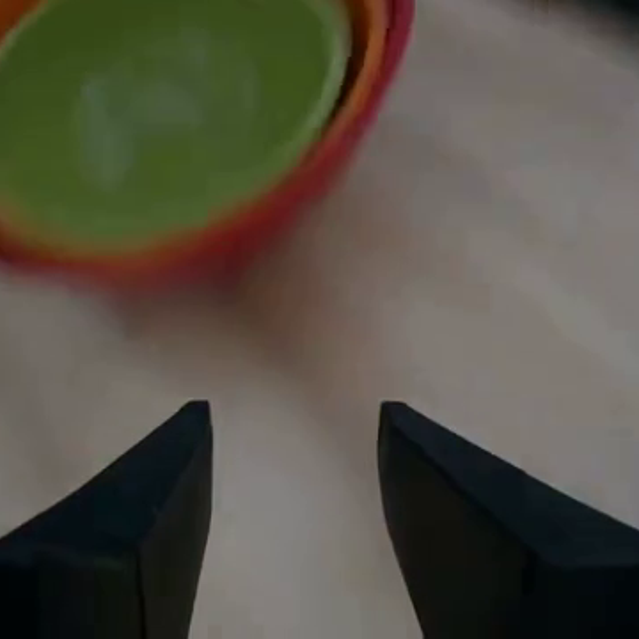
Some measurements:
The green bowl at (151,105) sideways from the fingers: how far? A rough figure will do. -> 6 centimetres left, roughly.
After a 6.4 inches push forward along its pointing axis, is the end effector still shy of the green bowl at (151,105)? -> yes
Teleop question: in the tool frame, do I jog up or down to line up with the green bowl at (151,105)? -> Shift up.
